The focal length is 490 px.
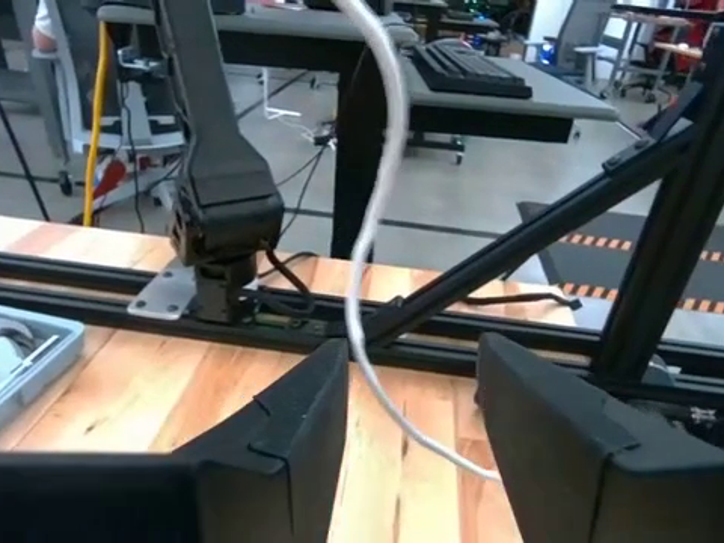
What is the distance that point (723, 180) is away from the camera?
33.0 centimetres

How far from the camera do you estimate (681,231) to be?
0.354m

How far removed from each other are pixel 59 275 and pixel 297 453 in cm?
55.0

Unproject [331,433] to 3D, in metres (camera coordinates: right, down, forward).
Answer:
(-0.006, 0.029, 0.088)

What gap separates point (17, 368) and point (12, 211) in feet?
7.742

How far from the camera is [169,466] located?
1.38 inches

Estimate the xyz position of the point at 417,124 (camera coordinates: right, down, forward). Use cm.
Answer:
(8.7, -23.1, 77.0)

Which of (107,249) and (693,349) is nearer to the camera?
(693,349)

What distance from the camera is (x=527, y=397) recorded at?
3.06 inches

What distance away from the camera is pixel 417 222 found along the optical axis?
2.517 m

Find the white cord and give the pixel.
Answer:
(368, 227)

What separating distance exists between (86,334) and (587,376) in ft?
1.517

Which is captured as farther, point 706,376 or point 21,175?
point 21,175

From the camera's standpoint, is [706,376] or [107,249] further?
[107,249]

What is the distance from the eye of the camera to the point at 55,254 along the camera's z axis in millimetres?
563

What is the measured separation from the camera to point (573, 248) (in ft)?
7.825

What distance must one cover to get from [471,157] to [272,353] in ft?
11.154

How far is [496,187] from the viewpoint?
307.2 centimetres
